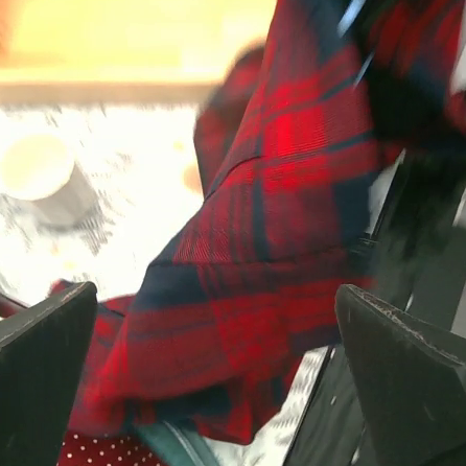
Suppose the white cup gets nudged to the right in the picture; would it end up more centred?
a) yes b) no
Answer: a) yes
Moving the white cup the least distance sideways to touch a side border, which border, right or left, would it touch?
a) right b) left
Answer: b) left
